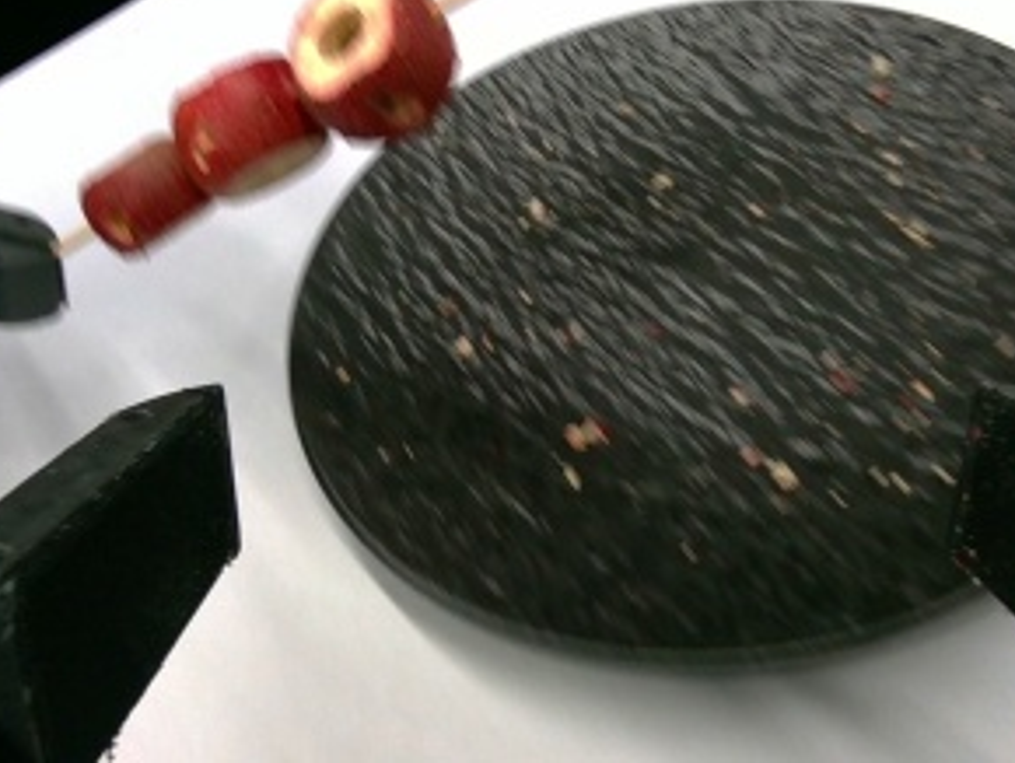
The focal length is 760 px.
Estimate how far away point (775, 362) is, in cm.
17.7
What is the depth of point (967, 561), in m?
0.086
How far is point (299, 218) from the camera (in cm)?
27.7
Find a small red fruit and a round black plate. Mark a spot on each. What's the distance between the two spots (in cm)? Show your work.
Small red fruit: pixel (376, 61), depth ≈ 13.0 cm
Round black plate: pixel (761, 218), depth ≈ 20.4 cm
Offset across the image ≈ 9.1 cm
Depth offset = 20.4 - 13.0 = 7.4 cm
Straight-line distance = √(offset across the image² + depth offset²) = √(9.1² + 7.4²) = 11.7 cm
